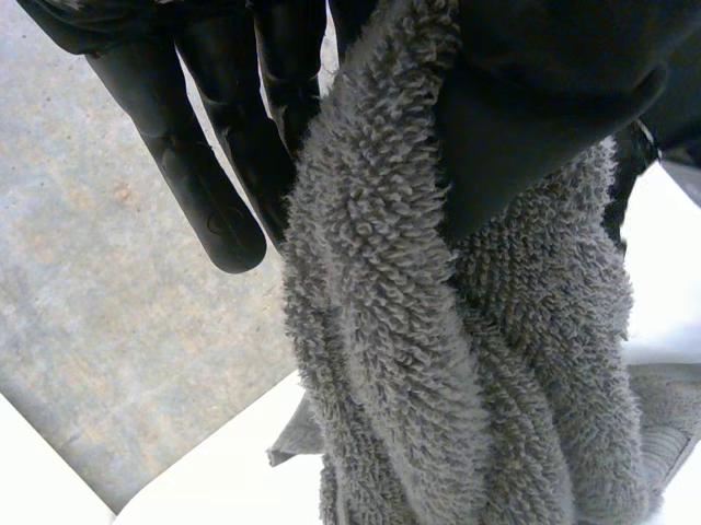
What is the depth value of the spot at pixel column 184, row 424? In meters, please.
0.724 meters.
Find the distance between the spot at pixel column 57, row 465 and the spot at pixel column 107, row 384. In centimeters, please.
13.1 centimeters.
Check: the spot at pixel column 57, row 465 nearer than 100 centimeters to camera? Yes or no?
Yes.
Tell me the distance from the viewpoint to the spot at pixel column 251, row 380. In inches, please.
29.5 inches.
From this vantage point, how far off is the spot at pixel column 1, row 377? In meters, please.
0.649 meters.
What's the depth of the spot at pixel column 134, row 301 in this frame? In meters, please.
0.697 meters.
